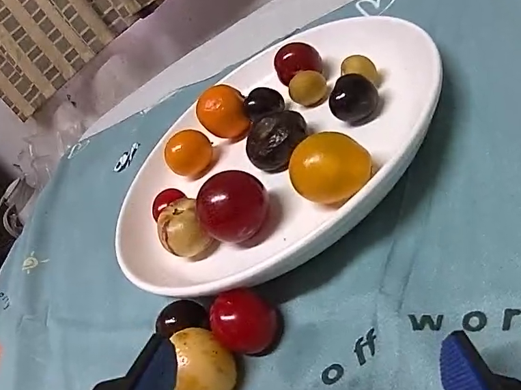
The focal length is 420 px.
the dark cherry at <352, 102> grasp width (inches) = 1.2
